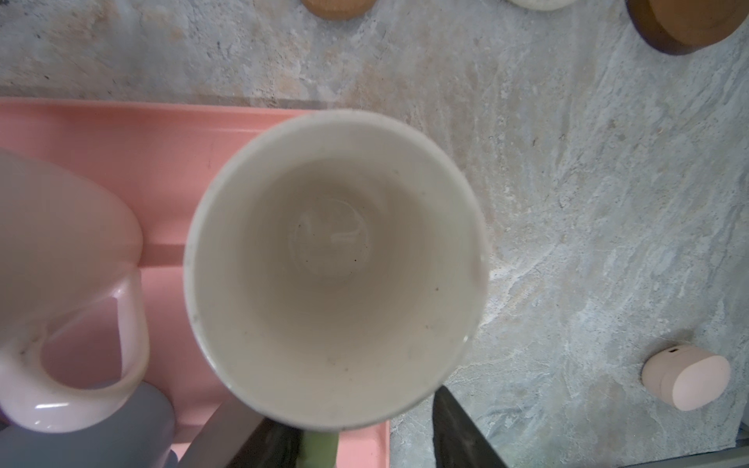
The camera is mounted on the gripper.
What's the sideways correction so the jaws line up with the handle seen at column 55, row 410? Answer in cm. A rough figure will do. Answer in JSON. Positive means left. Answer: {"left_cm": 9}
